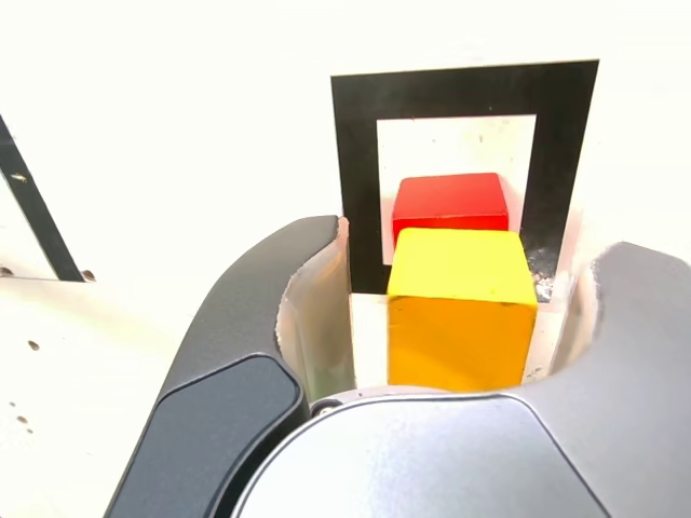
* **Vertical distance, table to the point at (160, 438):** 6 inches.
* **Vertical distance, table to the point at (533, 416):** 5 inches.
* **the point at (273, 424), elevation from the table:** 5 inches.
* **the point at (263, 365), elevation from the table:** 5 inches.
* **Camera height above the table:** 7 inches.
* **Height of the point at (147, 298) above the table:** 0 inches.
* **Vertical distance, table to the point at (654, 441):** 5 inches.
